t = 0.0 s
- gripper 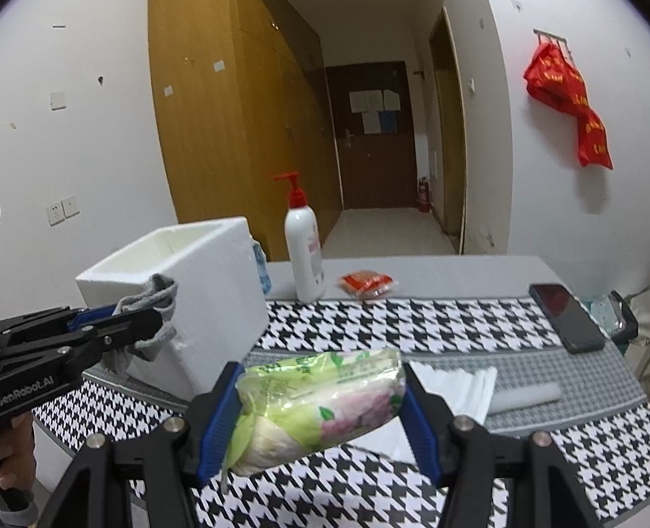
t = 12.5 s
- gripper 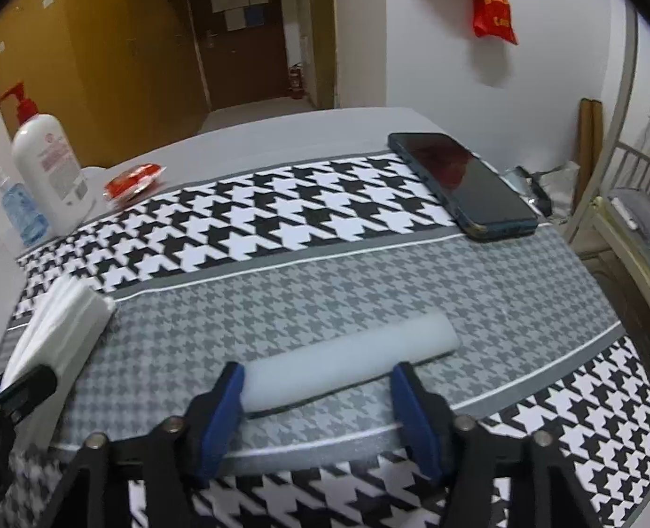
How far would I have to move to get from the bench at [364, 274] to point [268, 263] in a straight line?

2.3 in

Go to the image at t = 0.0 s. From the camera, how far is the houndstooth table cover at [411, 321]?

14.8 in

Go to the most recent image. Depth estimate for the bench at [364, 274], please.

6.5 in

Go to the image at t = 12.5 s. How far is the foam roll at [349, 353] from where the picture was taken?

4.8 in

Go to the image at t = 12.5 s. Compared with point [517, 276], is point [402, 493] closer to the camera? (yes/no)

yes

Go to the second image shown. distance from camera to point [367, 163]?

10.2 in

